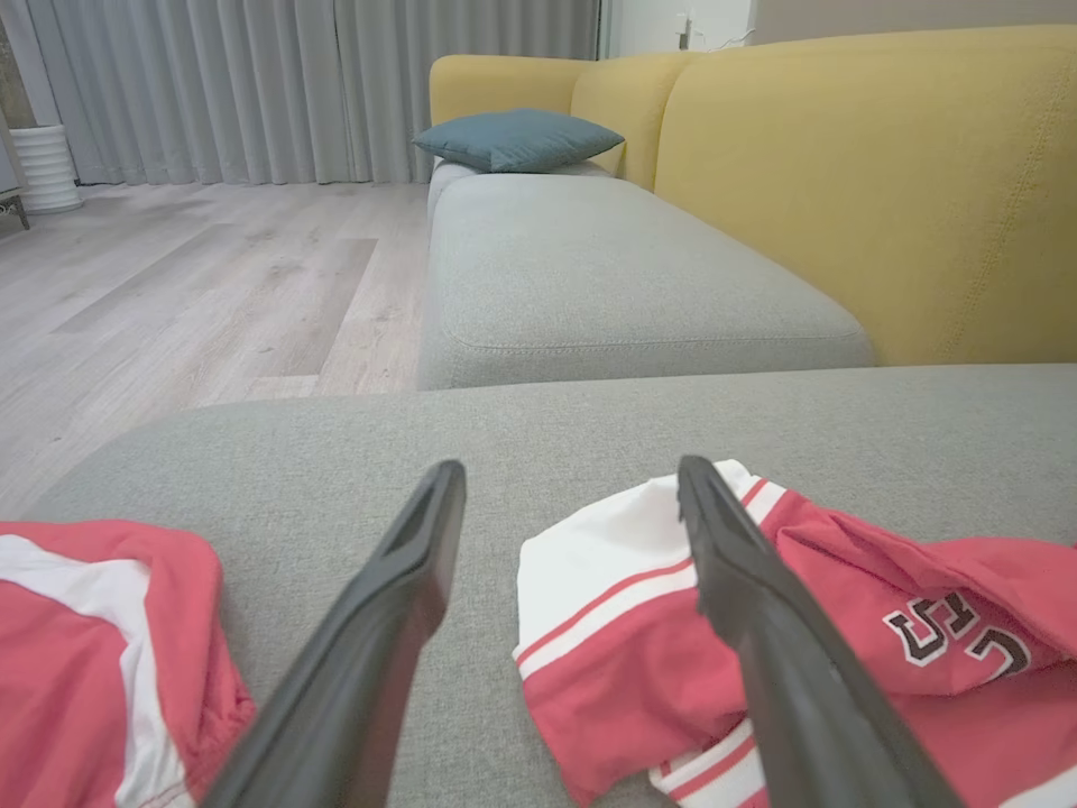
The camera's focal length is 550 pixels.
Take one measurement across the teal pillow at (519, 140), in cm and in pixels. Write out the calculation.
Real size: about 66.0 cm
Endpoints: (413, 140), (623, 140)
Size in pixels = 623 - 413 = 210 px
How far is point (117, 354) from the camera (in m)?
1.263
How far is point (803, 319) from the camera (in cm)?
67.6
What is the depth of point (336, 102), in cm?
311.6
